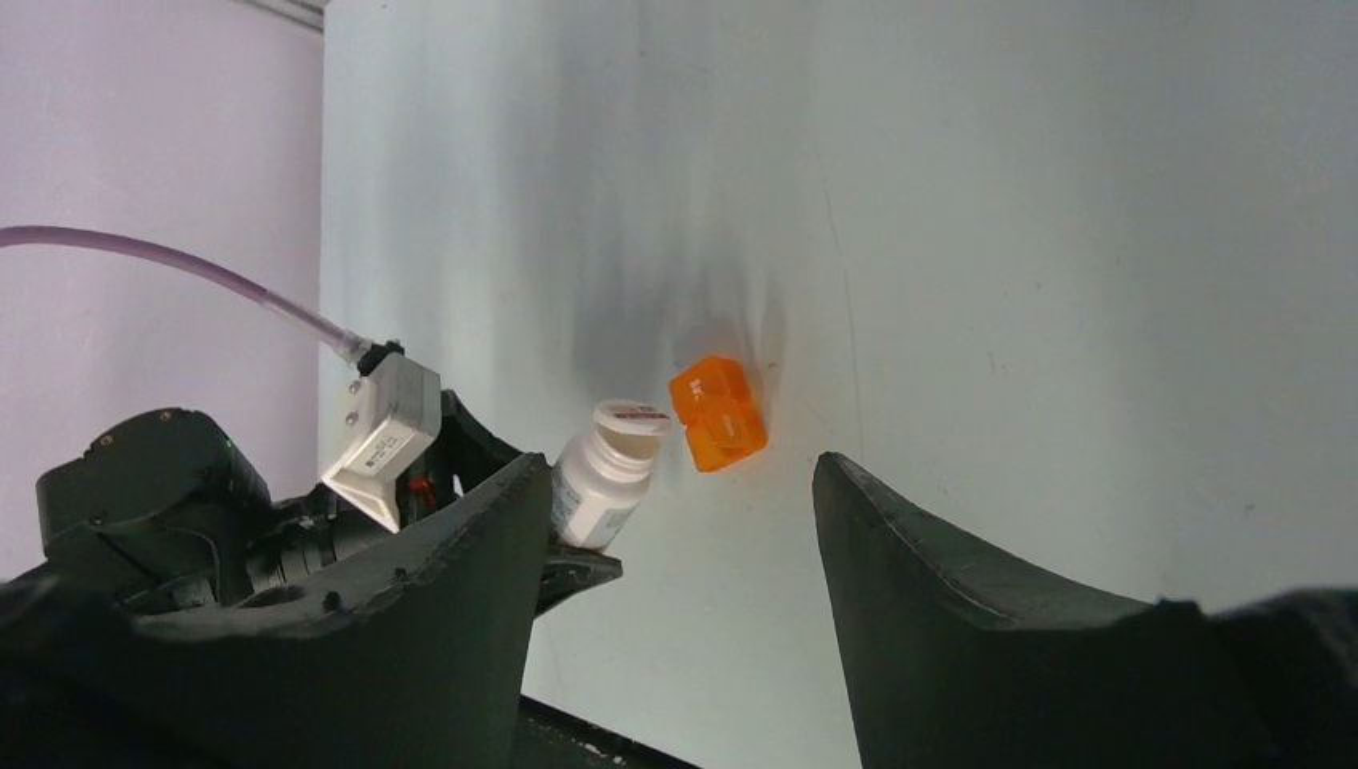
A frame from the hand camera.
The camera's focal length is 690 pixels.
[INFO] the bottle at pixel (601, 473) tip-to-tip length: 0.083 m
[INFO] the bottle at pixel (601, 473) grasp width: 0.048 m
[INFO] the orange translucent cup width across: 0.043 m
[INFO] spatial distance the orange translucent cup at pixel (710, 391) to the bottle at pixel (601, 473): 0.078 m
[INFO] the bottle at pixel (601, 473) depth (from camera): 0.348 m
